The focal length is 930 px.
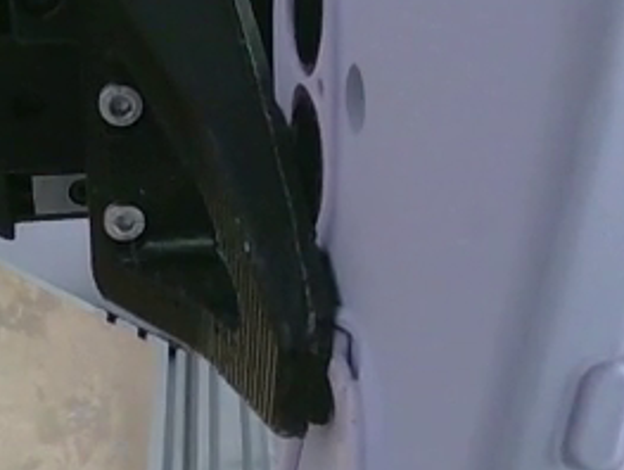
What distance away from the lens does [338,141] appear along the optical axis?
0.312 feet

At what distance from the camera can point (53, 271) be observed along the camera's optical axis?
2.446 ft

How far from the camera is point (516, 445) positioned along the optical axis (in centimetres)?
5.9

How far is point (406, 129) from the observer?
7.8cm

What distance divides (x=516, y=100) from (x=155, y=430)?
0.624 metres

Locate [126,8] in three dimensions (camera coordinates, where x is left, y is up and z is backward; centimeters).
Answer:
(2.5, 3.0, -12.3)

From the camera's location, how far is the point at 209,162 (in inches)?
4.40

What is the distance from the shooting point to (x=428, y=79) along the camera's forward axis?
74mm

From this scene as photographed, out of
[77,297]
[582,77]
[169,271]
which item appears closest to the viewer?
[582,77]

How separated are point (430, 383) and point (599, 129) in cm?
2.5

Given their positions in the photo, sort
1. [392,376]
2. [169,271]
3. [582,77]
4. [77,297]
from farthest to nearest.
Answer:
[77,297] > [169,271] > [392,376] > [582,77]

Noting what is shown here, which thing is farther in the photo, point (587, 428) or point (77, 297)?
point (77, 297)

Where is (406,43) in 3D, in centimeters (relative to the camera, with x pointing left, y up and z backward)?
(-0.7, 1.5, -7.8)

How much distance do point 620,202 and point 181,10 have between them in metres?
0.082

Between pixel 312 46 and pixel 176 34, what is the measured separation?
0.072 feet

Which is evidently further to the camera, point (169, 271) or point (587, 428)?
point (169, 271)

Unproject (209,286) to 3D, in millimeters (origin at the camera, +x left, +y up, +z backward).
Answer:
(15, -8, -138)

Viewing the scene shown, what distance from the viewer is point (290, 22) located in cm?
11.2

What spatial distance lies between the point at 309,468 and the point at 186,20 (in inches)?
2.35

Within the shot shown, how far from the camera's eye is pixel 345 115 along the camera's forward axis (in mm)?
92

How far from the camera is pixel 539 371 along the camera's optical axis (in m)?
0.057

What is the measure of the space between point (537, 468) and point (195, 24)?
81mm

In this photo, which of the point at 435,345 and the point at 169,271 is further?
the point at 169,271
